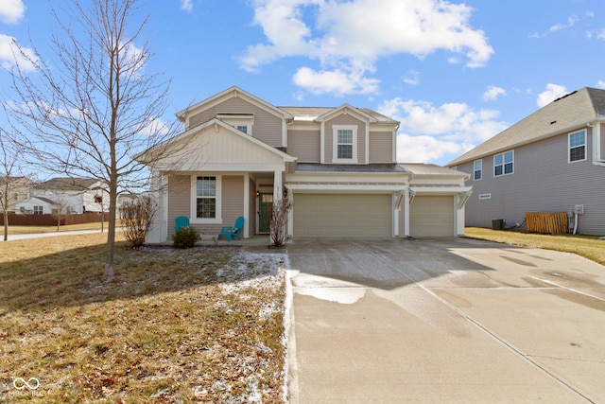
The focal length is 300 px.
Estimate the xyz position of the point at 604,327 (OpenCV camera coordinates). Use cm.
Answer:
(444, 185, 448)

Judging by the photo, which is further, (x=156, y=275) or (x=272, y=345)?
(x=156, y=275)

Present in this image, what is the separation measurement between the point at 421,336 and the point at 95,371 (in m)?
3.86

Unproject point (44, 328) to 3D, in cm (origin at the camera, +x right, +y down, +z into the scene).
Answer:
(-340, 167, 402)

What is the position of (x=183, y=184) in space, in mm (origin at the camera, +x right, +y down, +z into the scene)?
(-4940, -708, 12688)

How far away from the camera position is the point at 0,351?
3434mm

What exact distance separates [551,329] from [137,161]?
859 centimetres

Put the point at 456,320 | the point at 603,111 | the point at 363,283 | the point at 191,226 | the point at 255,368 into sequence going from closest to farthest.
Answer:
the point at 255,368
the point at 456,320
the point at 363,283
the point at 191,226
the point at 603,111

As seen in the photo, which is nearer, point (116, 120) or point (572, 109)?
point (116, 120)

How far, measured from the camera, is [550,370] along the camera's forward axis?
3.33m

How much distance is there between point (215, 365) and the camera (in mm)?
3189

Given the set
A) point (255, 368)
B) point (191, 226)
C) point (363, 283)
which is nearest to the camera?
point (255, 368)

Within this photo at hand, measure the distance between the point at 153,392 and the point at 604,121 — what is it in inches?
891

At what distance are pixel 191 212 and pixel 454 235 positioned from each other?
13.1m

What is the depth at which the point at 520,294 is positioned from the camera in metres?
5.95

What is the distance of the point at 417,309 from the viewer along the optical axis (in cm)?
511

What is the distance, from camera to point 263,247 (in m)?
10.9

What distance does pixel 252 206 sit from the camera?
14.6 meters

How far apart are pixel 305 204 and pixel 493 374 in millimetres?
11876

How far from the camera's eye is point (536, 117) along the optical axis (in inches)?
870

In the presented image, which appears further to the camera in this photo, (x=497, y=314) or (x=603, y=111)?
(x=603, y=111)

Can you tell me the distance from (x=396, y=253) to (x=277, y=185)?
4962 millimetres

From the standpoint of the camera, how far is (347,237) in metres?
14.7
